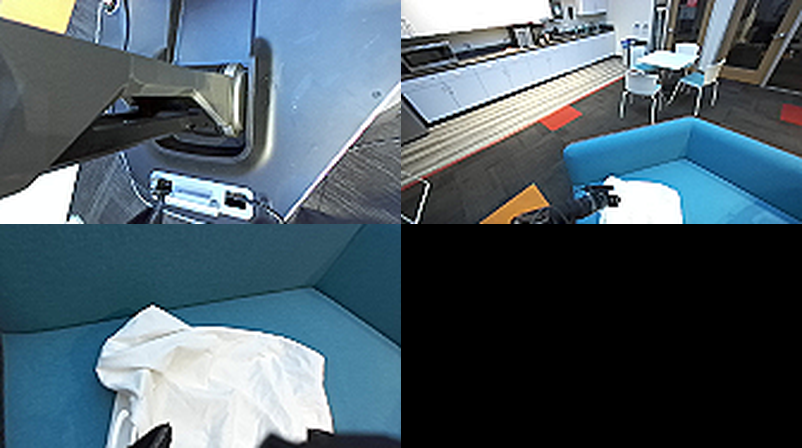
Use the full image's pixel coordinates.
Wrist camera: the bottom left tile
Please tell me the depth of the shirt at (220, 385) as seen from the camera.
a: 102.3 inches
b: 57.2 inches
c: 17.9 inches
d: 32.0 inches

c: 17.9 inches

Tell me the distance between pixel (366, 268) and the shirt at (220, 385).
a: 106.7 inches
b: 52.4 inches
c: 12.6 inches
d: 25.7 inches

d: 25.7 inches

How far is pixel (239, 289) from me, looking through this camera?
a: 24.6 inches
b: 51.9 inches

a: 24.6 inches

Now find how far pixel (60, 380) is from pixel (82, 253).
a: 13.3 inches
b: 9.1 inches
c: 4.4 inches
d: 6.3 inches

b: 9.1 inches

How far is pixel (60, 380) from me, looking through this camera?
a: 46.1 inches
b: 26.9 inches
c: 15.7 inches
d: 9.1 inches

c: 15.7 inches

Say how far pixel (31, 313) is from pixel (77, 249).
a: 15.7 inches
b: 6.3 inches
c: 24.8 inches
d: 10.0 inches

b: 6.3 inches

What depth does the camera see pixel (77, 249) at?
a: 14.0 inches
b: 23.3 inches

a: 14.0 inches

